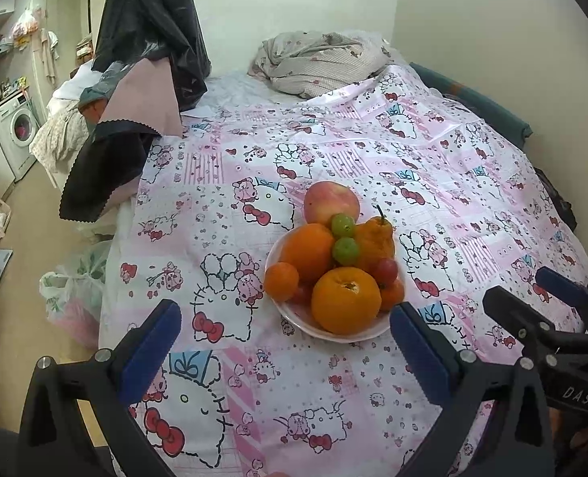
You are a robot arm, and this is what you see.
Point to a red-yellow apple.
[331, 204]
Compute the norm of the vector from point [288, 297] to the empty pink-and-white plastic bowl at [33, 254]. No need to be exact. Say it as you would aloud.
Empty pink-and-white plastic bowl not found.
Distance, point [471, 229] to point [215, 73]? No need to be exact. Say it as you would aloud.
One thousand six hundred five millimetres.
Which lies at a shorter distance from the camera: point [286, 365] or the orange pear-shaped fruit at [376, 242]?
Point [286, 365].
